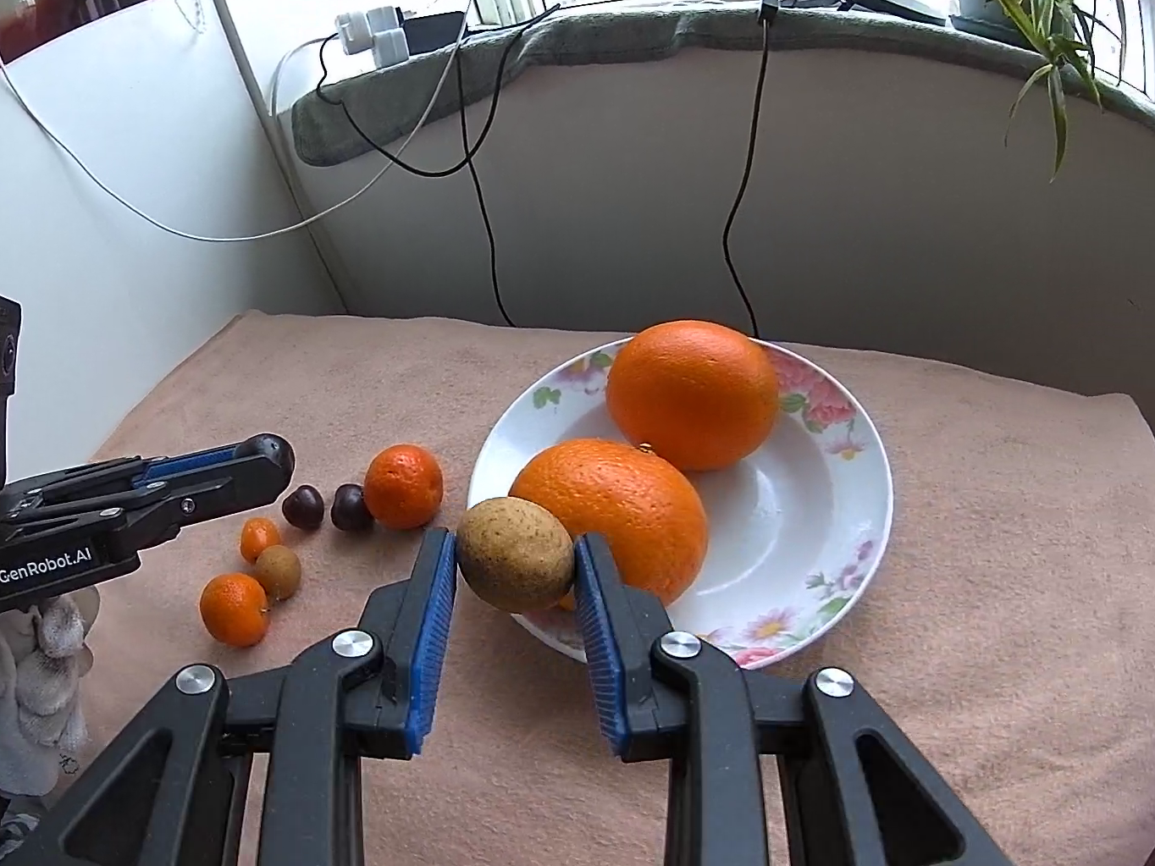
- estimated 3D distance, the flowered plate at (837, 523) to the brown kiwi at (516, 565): 14.4 cm
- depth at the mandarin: 23.7 cm
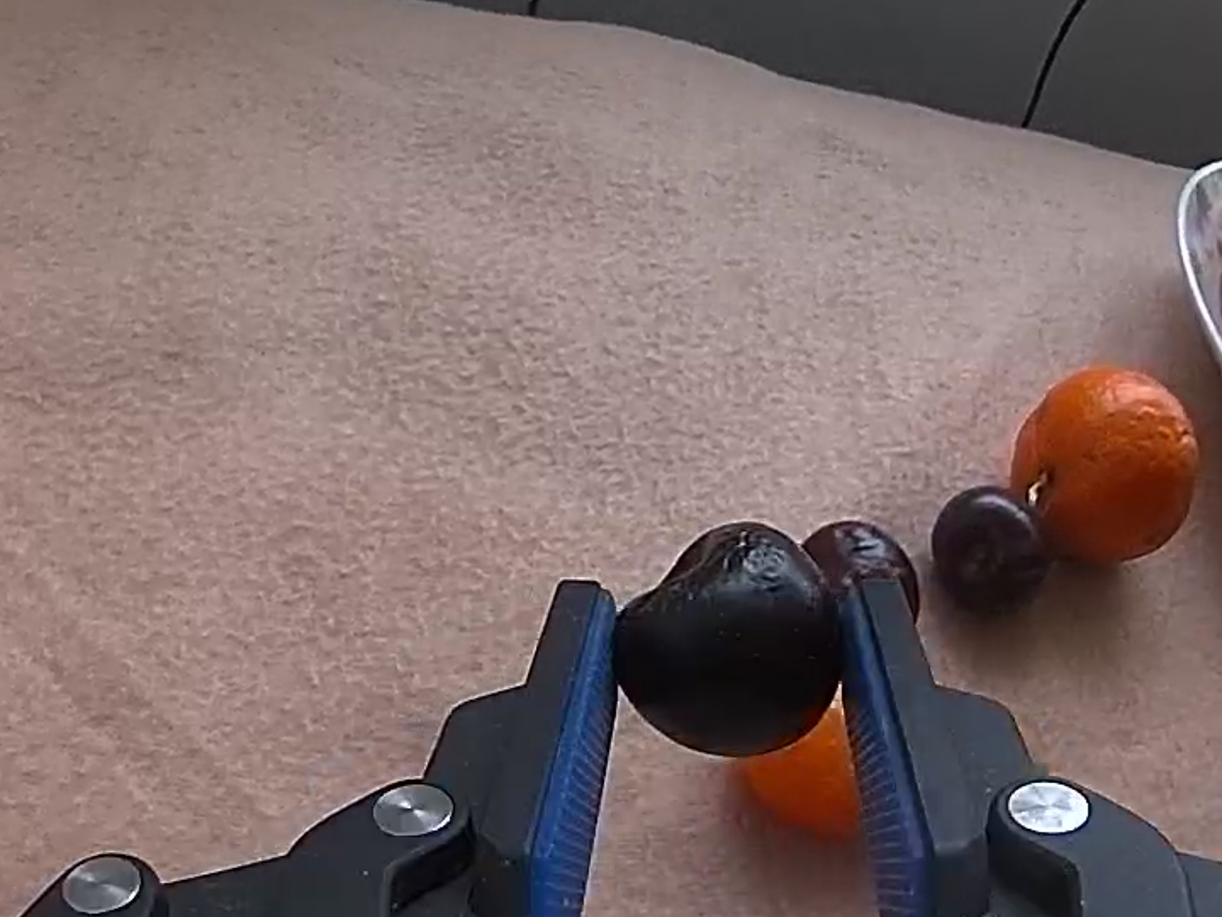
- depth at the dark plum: 11.3 cm
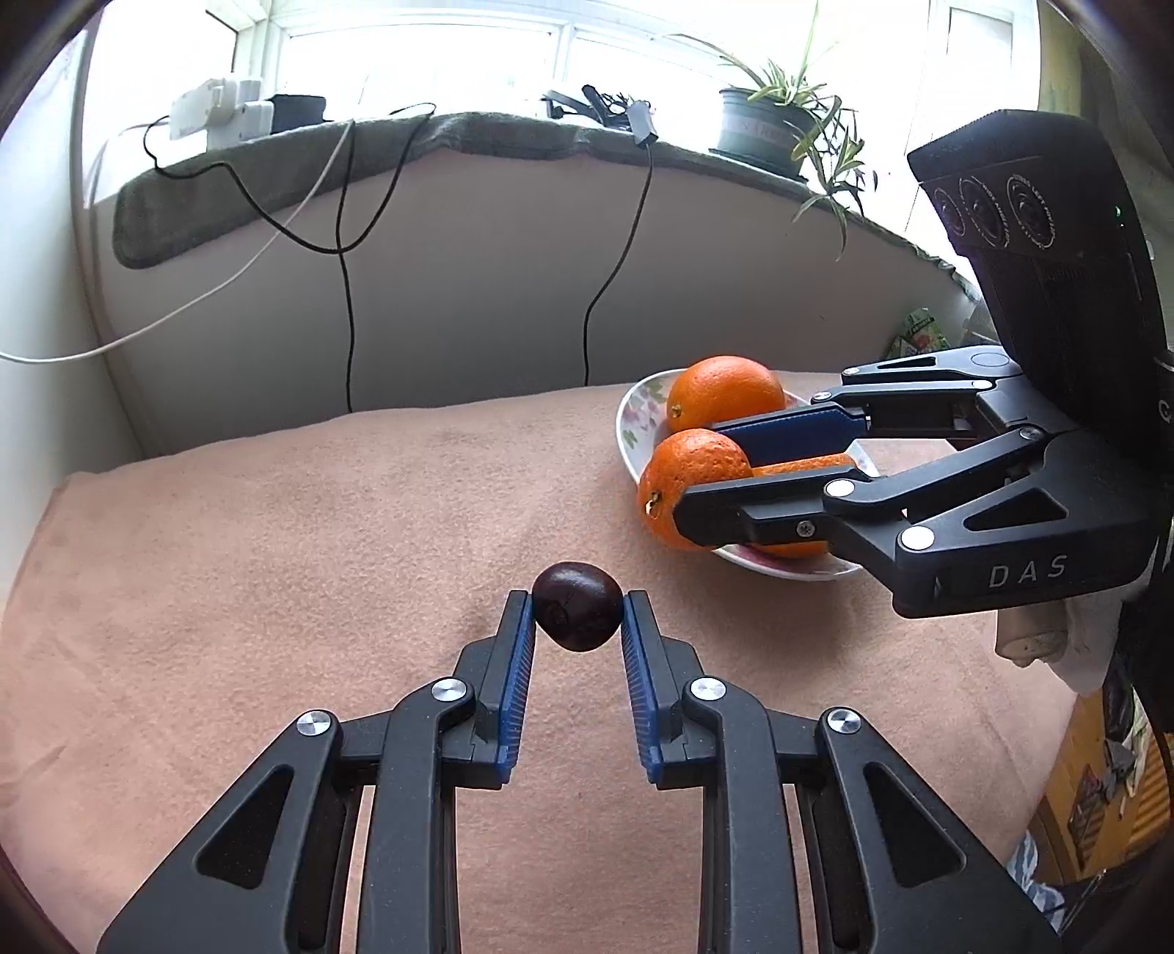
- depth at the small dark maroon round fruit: 11.3 cm
